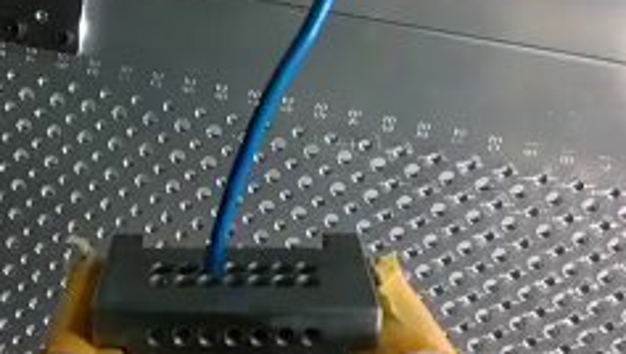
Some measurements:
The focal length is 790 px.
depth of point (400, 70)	18.1 inches
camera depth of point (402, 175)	18.8 inches
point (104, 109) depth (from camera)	18.8 inches
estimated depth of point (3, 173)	19.4 inches
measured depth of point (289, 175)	18.9 inches
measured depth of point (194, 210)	19.3 inches
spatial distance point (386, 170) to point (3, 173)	9.5 inches
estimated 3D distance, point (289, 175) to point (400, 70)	3.5 inches
